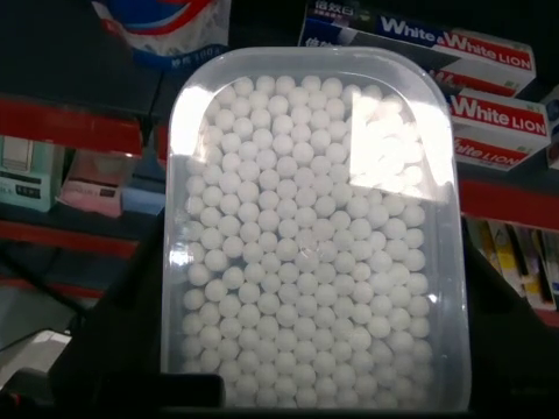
In this picture, how far from the camera is point (125, 26), in cm? Round it.
33cm
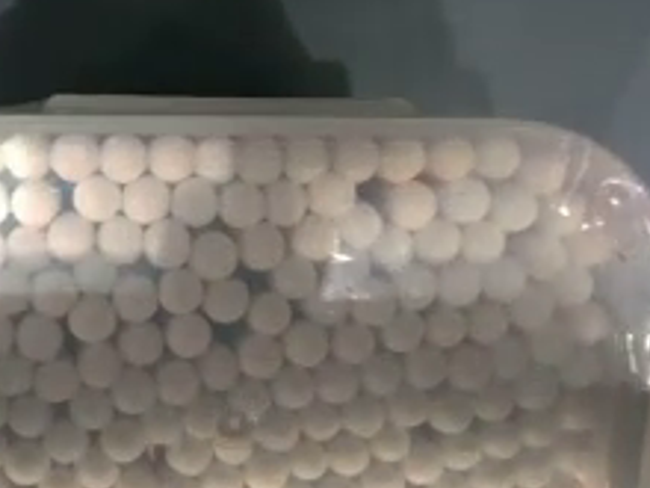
In this picture, how far from the camera is point (636, 90), in cm? Round it.
20cm
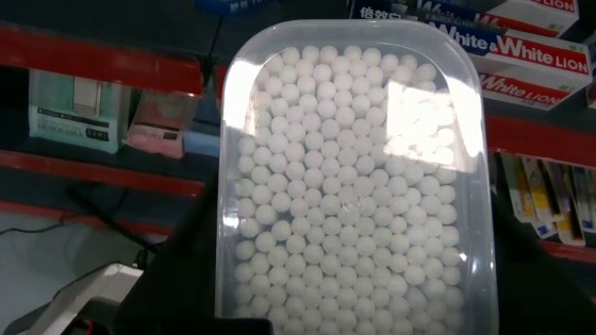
In this picture, how far from the camera is point (22, 313), in cm? Round it.
106cm
